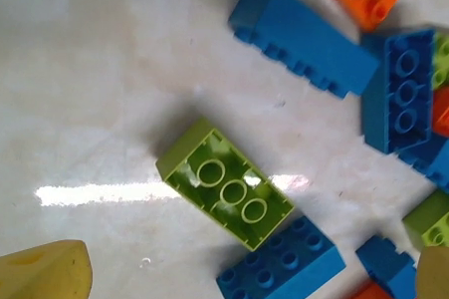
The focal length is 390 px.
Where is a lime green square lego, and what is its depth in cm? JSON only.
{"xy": [203, 166], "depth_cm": 18.1}
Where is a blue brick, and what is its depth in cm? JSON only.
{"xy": [276, 276], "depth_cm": 20.3}
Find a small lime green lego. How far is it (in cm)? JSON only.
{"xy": [442, 220], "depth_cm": 25.5}
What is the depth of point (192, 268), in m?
0.211
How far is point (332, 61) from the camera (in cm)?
17.1
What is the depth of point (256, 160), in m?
0.208
